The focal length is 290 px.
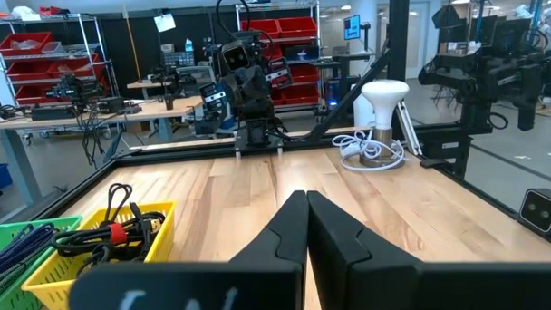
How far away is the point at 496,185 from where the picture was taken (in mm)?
2330

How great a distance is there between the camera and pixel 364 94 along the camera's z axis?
24.94 inches

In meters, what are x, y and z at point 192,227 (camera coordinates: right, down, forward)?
(-0.135, 0.118, 0.478)

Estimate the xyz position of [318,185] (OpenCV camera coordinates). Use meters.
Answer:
(0.087, 0.062, 0.595)

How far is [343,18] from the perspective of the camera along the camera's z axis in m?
4.690

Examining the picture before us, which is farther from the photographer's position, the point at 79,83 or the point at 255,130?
the point at 79,83

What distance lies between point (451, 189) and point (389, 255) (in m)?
0.565

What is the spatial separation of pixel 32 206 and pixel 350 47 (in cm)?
433.5

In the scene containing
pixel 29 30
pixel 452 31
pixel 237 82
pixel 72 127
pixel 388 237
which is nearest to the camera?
pixel 388 237

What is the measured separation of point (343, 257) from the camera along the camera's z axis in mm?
63

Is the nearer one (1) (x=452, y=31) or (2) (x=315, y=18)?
(1) (x=452, y=31)

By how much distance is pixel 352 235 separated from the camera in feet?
0.231

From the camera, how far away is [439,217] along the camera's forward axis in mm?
449

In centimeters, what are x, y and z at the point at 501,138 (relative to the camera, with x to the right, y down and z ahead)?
(263.9, -19.6, 333.5)

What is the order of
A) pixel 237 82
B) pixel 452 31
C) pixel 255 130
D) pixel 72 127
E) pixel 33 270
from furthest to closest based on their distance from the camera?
pixel 452 31 → pixel 72 127 → pixel 255 130 → pixel 237 82 → pixel 33 270

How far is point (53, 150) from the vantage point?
13.049 feet

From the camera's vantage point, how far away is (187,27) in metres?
4.869

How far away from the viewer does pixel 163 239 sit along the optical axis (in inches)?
14.67

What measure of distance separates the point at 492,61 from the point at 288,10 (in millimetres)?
4768

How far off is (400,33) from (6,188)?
3.783m

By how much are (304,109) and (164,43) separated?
2.575 meters

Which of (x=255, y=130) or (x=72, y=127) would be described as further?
(x=72, y=127)

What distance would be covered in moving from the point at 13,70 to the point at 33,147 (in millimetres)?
1423
